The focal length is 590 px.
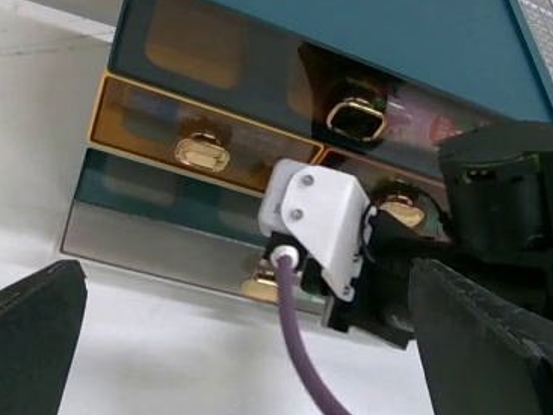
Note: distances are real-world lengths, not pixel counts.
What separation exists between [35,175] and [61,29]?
0.642ft

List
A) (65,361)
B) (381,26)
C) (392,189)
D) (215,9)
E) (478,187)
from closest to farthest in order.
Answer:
(65,361), (478,187), (215,9), (381,26), (392,189)

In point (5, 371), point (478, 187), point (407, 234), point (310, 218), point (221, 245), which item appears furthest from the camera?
point (221, 245)

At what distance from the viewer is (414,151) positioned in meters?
0.437

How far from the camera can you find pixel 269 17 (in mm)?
356

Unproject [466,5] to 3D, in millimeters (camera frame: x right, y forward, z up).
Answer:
(156, 489, 167)

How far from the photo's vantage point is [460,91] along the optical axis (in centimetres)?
40.1

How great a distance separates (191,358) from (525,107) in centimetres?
31.2

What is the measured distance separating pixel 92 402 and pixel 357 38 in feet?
1.006

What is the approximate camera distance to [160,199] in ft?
1.739

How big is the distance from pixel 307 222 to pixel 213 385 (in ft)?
0.665

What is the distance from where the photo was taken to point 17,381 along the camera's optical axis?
10.9 cm

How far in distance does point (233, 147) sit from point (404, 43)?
5.49 inches

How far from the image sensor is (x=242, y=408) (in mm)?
453

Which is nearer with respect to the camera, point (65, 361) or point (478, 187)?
point (65, 361)

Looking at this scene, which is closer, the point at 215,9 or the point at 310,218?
the point at 310,218

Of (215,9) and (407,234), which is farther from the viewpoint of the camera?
(407,234)

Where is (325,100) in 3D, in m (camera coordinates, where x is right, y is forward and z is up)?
(0.033, 0.397, 0.072)

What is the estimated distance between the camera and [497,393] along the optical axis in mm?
93

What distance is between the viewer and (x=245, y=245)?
0.544 m

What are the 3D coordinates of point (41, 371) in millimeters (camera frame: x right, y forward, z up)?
(-49, 121, -34)

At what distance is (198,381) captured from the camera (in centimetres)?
45.1

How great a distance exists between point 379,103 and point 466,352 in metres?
0.312
